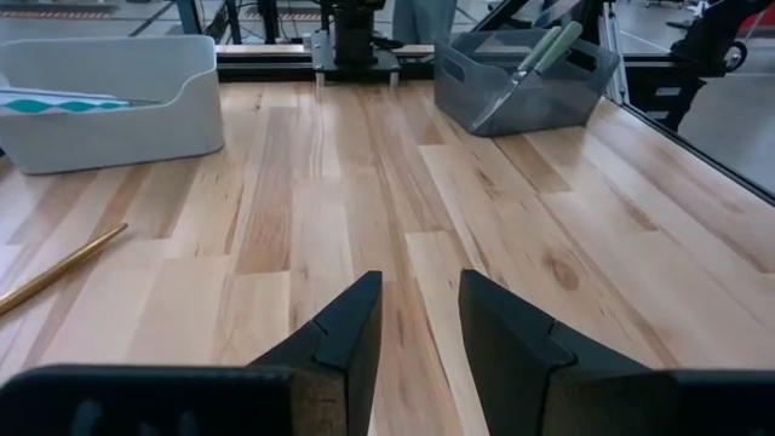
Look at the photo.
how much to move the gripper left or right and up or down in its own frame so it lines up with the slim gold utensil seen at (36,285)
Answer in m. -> Left: 0.241 metres / down: 0.070 metres.
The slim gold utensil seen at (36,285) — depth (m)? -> Roughly 0.253 metres.
